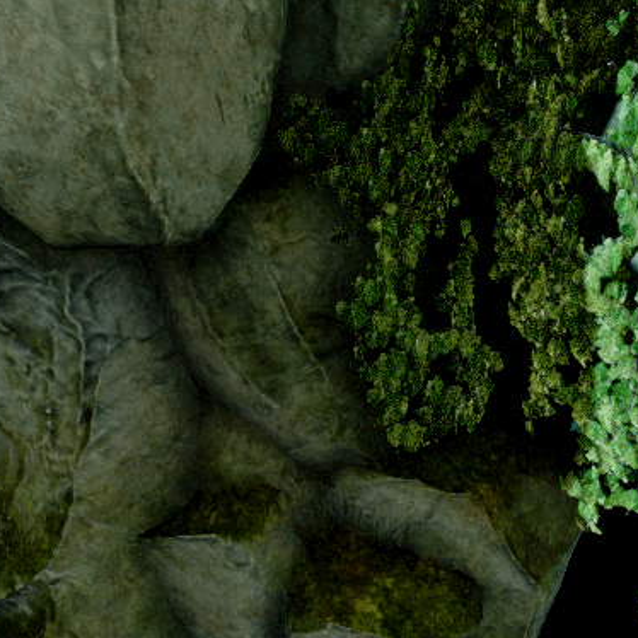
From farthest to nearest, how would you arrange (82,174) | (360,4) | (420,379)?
(420,379)
(360,4)
(82,174)

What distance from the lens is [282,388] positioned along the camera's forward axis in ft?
15.3

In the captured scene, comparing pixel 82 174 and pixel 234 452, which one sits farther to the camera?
pixel 234 452

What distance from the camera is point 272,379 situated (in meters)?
4.67

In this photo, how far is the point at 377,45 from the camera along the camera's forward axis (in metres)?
4.41

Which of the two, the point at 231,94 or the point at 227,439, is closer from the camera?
the point at 231,94

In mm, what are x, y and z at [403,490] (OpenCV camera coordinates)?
(786, 1600, 4826)

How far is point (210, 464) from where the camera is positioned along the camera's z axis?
17.0 feet

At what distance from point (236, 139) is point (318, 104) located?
2.84ft

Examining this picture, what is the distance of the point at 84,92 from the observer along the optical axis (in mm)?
3332

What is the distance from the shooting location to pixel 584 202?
4.40 metres

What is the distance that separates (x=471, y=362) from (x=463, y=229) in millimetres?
1320

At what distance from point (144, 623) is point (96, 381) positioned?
2391mm

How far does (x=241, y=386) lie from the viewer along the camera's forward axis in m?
4.75

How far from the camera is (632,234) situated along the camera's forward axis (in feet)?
11.3

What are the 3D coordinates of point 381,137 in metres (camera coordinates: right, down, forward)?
(0.53, -1.45, 4.72)

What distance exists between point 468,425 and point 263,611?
265 cm

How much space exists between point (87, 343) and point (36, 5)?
2.45 m

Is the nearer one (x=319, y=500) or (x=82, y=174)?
(x=82, y=174)

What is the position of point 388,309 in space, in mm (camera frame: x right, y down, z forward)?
(615, -52, 4773)

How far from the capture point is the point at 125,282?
4.77 meters

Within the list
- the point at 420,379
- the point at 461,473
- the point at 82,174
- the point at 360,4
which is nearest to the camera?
the point at 82,174

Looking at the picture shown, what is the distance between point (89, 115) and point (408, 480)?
363cm
